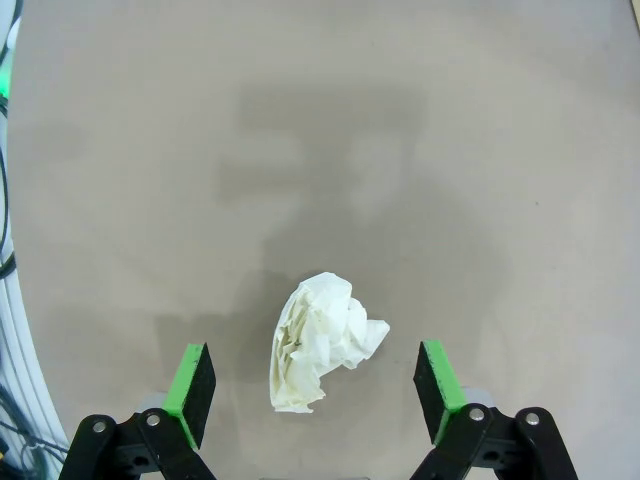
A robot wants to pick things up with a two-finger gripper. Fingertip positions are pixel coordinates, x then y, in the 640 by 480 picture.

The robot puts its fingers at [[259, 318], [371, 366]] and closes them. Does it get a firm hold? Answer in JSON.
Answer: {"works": true}

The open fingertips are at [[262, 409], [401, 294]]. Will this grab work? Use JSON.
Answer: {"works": true}

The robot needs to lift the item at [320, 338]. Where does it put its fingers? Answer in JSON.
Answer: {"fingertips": [[255, 292], [359, 380]]}

